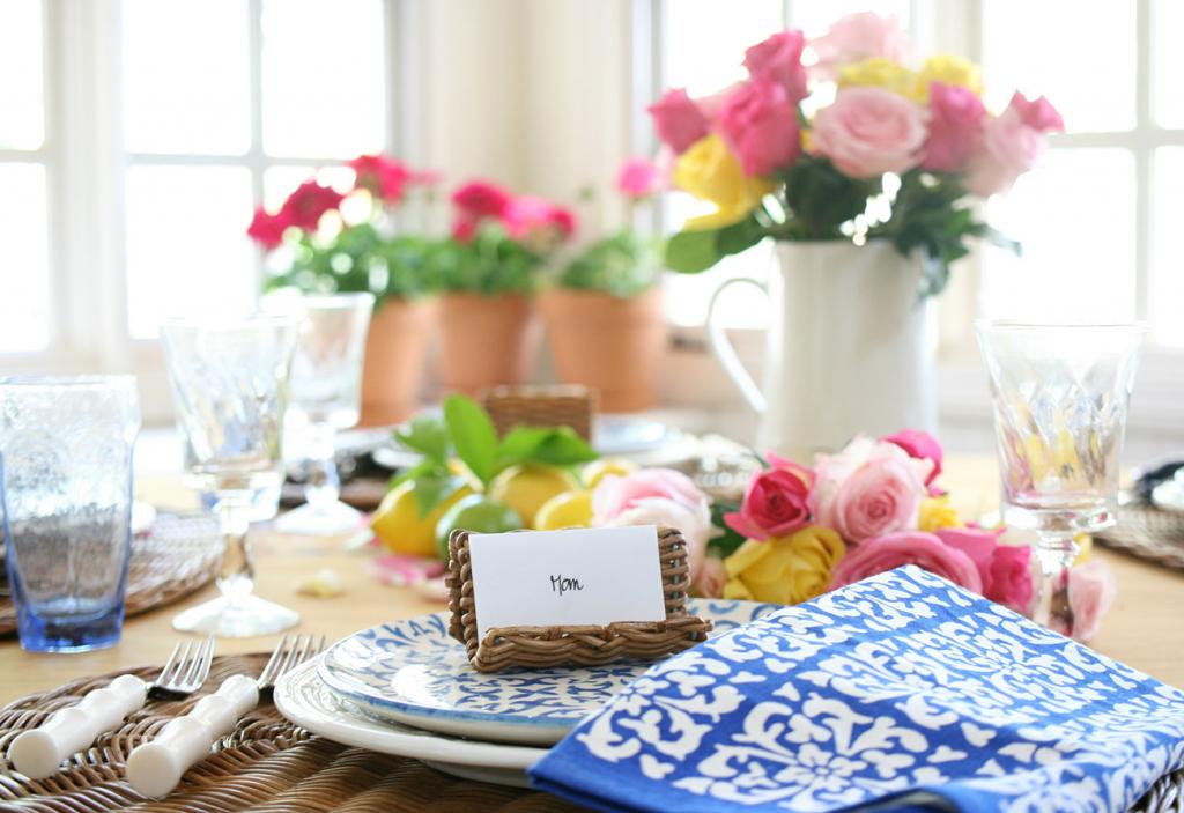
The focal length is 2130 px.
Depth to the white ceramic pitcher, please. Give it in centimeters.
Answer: 151.3
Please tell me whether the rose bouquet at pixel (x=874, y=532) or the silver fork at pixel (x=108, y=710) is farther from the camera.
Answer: rose bouquet
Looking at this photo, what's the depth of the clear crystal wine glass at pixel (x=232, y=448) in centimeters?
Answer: 123.8
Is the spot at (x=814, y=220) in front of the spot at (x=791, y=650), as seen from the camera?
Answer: no
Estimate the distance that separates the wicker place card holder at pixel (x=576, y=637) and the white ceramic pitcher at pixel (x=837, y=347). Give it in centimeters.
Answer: 59.3
